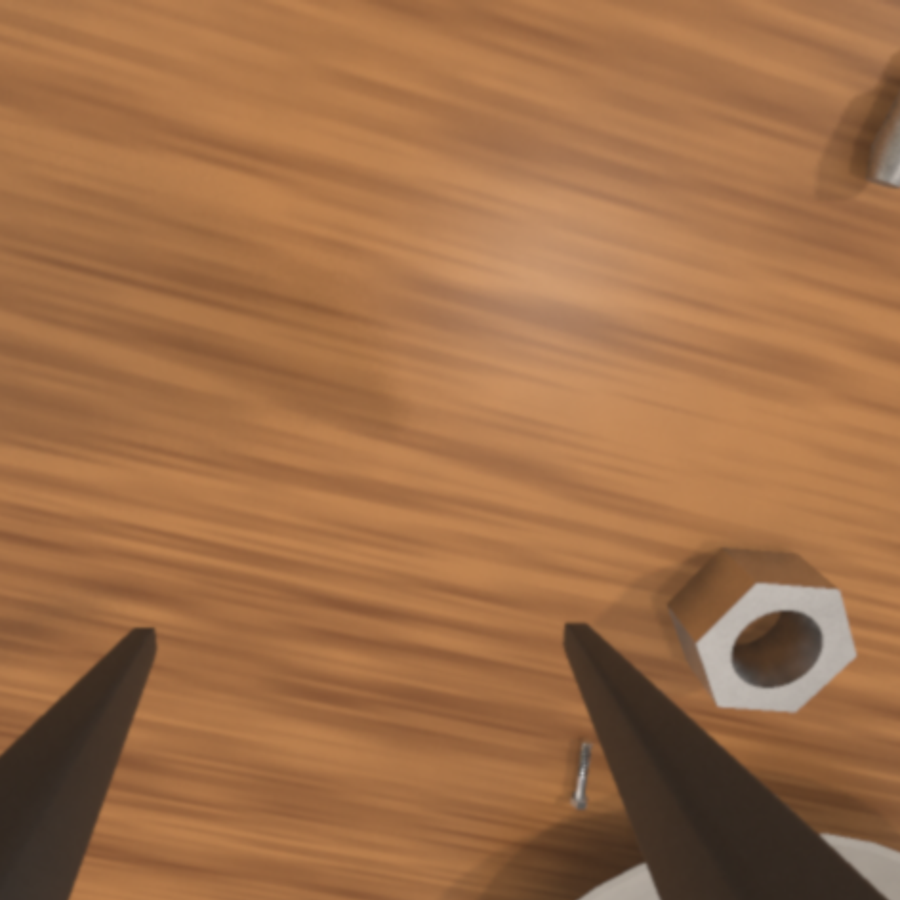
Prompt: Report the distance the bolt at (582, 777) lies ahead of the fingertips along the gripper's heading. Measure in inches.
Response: 3.3

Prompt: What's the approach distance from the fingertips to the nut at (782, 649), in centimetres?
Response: 7.9

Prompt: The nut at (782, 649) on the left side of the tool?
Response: nope

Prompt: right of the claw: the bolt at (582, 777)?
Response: yep

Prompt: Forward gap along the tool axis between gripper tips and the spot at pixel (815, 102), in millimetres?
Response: 80

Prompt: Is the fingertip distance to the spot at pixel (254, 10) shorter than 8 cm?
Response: nope

